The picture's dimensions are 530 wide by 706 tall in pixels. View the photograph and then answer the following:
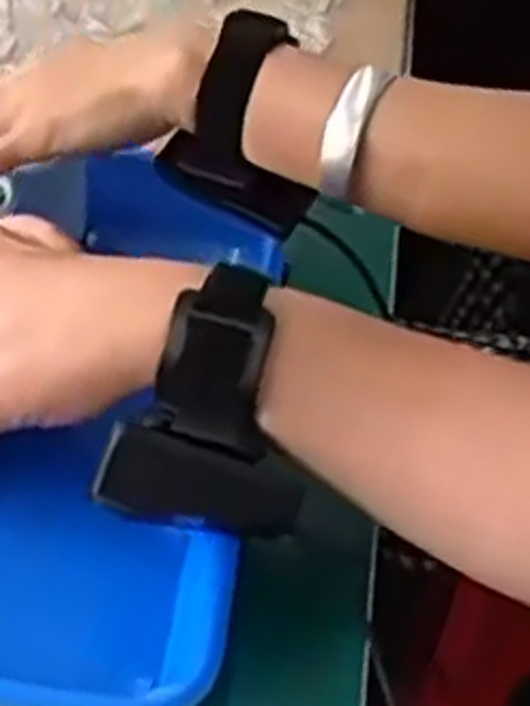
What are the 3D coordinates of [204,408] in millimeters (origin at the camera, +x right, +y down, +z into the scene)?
(-21, 19, 423)

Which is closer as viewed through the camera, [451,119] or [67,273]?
[67,273]

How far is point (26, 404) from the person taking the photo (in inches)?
16.80

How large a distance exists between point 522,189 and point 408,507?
0.14m

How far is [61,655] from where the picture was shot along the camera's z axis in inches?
20.09

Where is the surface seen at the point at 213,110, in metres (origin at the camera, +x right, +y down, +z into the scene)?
(-0.023, -0.105, 0.525)

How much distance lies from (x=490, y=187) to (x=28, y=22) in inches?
14.40

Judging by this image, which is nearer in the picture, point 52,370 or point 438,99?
point 52,370

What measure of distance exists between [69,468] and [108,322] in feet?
0.34

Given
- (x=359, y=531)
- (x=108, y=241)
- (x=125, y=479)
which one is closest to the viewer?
(x=125, y=479)

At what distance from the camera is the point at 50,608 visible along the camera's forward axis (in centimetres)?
51.1

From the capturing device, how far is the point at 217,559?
44.0 cm

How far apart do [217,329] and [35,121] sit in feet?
0.56

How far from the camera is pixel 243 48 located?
0.52m

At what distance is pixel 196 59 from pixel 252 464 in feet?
0.62

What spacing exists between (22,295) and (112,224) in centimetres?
21.7

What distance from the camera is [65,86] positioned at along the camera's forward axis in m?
0.53

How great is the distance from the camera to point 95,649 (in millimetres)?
513

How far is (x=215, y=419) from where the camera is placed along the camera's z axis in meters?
0.42

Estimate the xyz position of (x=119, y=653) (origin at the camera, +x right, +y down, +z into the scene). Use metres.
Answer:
(-0.062, 0.127, 0.514)

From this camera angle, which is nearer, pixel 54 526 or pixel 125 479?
pixel 125 479

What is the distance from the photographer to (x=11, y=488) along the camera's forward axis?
499mm

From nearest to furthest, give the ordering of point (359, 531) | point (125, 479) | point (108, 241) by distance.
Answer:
point (125, 479) → point (359, 531) → point (108, 241)
